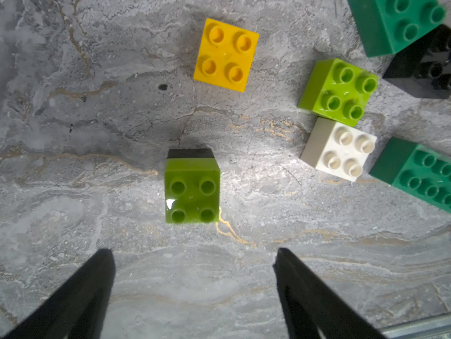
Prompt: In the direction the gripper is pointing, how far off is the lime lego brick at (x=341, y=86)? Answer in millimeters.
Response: 68 millimeters

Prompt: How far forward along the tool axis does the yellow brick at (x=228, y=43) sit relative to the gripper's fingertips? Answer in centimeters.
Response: 6.8 centimeters

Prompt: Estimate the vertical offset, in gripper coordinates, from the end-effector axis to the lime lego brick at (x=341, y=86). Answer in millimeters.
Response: Up by 61 millimeters

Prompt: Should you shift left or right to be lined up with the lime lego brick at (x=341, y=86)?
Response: Right

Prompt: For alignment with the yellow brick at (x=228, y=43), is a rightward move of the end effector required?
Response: Yes

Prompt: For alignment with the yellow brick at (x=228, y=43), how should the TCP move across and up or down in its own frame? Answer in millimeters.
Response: Right by 19 millimeters; up by 83 millimeters

